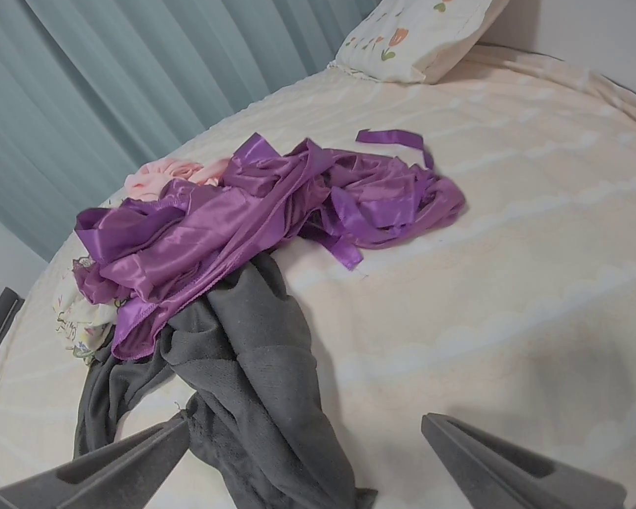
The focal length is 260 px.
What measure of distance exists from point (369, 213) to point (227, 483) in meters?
0.20

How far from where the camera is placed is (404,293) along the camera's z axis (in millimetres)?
161

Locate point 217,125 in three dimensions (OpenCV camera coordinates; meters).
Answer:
(-0.399, -0.539, 0.961)

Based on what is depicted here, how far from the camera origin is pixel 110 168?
1.35 meters

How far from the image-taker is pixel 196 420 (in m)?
0.13

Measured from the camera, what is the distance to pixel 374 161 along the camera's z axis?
0.866ft

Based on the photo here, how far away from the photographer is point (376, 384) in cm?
12.7

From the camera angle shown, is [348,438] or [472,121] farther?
[472,121]

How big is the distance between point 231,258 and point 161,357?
0.10 m

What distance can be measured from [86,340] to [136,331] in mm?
88

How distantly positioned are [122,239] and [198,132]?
140.9 cm

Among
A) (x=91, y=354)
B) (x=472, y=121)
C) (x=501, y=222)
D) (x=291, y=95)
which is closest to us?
(x=501, y=222)

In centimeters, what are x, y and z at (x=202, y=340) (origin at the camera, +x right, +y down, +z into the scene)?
(-7.8, 5.7, 15.5)

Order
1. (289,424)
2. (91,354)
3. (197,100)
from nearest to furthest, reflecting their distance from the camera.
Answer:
(289,424), (91,354), (197,100)

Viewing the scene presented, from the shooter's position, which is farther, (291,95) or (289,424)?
(291,95)

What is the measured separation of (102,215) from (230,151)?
0.39m

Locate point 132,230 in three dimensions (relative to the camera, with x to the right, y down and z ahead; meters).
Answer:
(-0.168, -0.027, 0.201)

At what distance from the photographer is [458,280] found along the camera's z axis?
153 millimetres

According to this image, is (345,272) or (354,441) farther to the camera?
(345,272)

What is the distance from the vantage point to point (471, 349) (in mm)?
121

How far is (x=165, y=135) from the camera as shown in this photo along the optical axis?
129.5 centimetres

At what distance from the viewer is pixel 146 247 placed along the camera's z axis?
0.670 ft

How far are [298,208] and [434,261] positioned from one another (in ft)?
0.36
